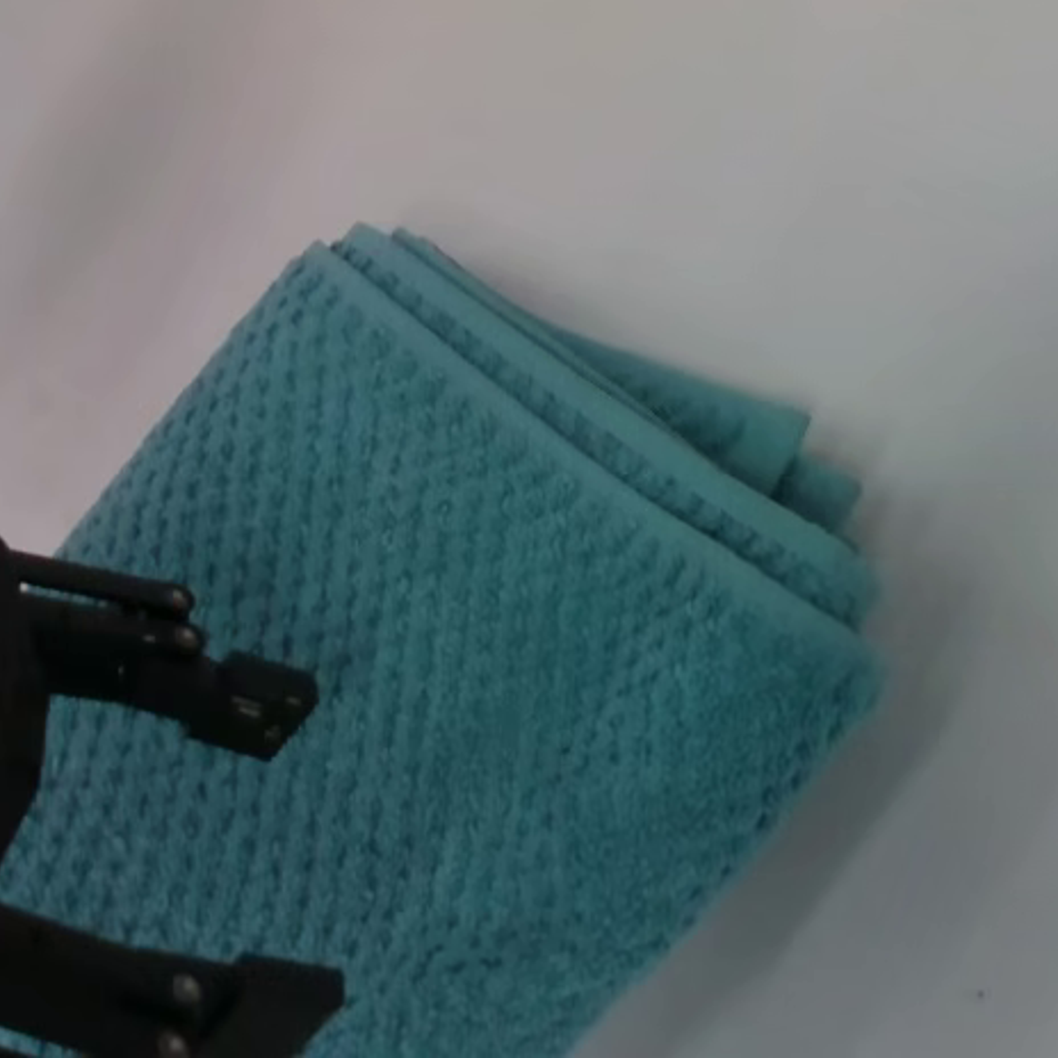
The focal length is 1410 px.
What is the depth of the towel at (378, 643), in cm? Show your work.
Actual span ≈ 15.5 cm
Edges: (99, 499), (762, 841)
Apparent span = √((762 − 99)² + (841 − 499)²) = 746 px
Depth = focal length × actual span / apparent span = 1410 × 15.5 / 746 = 29.3 cm
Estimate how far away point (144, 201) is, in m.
0.34
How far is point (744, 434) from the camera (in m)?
0.30
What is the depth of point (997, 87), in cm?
31.1
